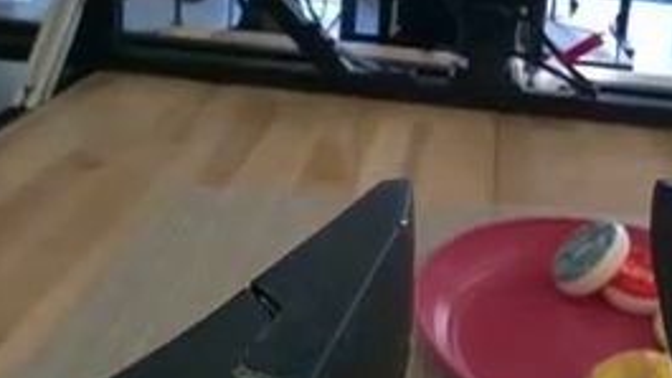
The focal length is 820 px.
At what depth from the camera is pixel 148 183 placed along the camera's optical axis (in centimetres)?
57.6

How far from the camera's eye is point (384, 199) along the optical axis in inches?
3.96

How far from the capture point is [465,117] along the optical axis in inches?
28.27

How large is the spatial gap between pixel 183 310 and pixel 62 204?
0.15 m

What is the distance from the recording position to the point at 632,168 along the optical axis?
63.2 centimetres

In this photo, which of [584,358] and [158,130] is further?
[158,130]

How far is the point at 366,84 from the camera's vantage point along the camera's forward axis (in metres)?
0.75

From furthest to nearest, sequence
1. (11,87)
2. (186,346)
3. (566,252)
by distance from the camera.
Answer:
(11,87) → (566,252) → (186,346)

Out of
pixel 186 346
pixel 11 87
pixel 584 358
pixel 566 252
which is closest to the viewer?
pixel 186 346

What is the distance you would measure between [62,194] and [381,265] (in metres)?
0.50

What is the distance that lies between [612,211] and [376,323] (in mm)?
513

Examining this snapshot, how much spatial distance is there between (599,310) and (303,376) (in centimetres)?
40.4

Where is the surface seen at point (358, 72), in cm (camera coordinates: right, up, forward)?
(2.2, 10.6, 75.1)

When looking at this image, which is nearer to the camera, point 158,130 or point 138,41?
point 158,130

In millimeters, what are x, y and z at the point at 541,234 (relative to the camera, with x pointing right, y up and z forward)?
(125, -28, 494)

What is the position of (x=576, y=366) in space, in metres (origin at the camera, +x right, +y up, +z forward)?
(0.116, -0.085, 0.395)

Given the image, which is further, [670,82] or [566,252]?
[670,82]

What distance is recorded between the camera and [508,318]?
430mm

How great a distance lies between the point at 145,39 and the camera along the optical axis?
31.53 inches

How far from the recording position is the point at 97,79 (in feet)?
2.49

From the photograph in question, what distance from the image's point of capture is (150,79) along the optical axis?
2.518 ft

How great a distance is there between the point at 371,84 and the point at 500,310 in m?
0.36

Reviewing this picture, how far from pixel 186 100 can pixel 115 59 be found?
102mm
